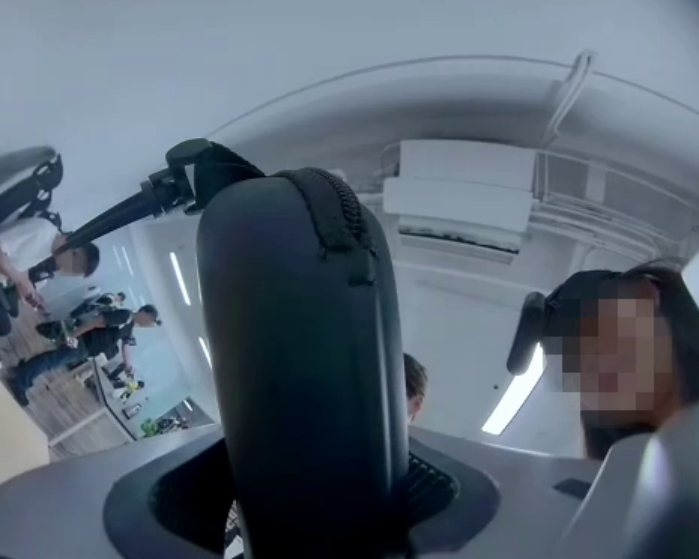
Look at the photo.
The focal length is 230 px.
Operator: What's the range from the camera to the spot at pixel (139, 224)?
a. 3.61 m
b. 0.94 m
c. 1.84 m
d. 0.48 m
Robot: a
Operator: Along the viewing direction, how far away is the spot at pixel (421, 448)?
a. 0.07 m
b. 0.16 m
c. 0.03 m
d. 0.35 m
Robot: a
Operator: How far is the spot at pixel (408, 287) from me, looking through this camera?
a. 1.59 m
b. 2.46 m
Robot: b
